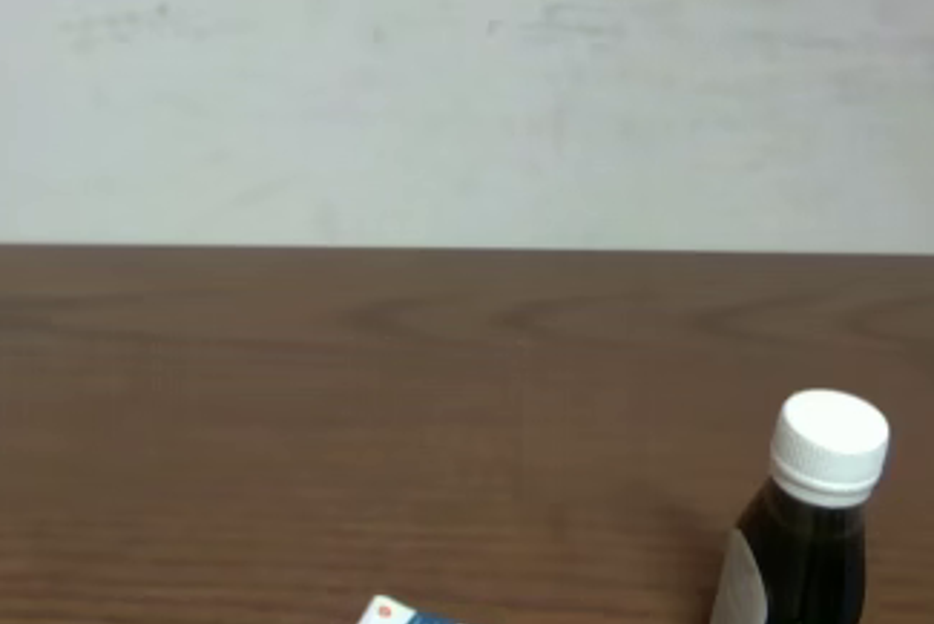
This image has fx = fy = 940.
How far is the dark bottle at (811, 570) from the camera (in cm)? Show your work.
True span ≈ 3.9 cm
Endpoints: (728, 552), (863, 582)
Apparent span = √((863 - 728)² + (582 - 552)²) = 138 px
Depth = focal length · true span / apparent span = 940 · 3.9 / 138 = 26.6 cm
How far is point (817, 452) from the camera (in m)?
0.248
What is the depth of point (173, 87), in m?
0.561
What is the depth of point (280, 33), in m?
0.547
